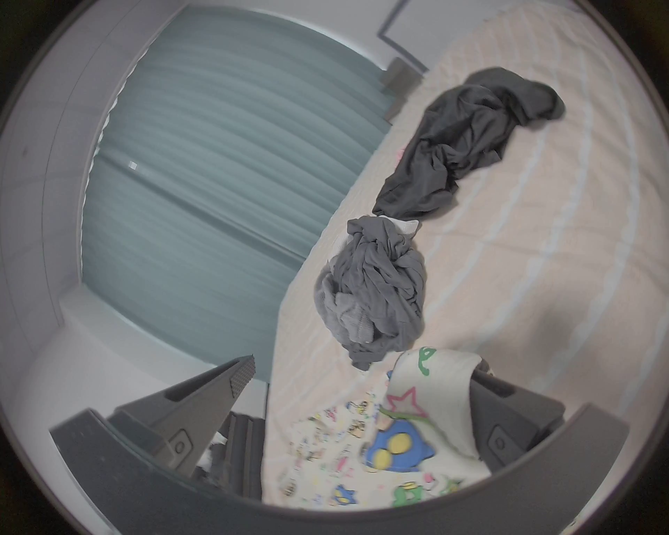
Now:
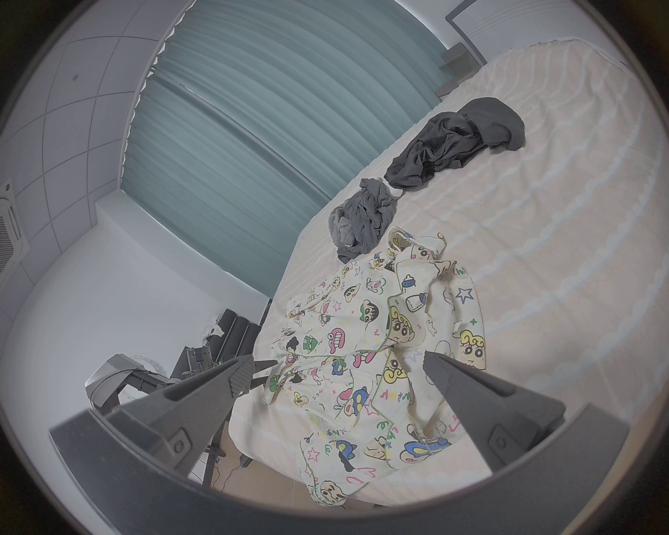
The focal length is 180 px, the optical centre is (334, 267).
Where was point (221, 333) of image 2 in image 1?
[223, 441]
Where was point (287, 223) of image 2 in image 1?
[263, 297]
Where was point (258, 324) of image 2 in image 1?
[261, 418]
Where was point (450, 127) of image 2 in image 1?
[474, 101]
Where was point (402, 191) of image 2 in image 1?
[418, 223]
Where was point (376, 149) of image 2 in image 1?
[340, 192]
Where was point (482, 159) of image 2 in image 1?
[525, 141]
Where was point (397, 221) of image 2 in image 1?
[439, 273]
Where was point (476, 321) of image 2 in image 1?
out of view
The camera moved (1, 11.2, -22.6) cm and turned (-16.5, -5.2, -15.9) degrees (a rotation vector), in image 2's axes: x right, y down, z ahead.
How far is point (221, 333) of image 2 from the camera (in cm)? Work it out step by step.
Same point in image 1: (223, 441)
Lens distortion: too large to triangulate
Estimated depth ≈ 179.4 cm
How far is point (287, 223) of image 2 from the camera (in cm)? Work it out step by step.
Same point in image 1: (263, 297)
Lens distortion: small
Without the rotation = (263, 297) rotated by (16.5, 5.2, 15.9) degrees = (282, 227)
Disparity in x = 282 - 287 = -5 px, too small to triangulate
Estimated depth ≈ 179.0 cm
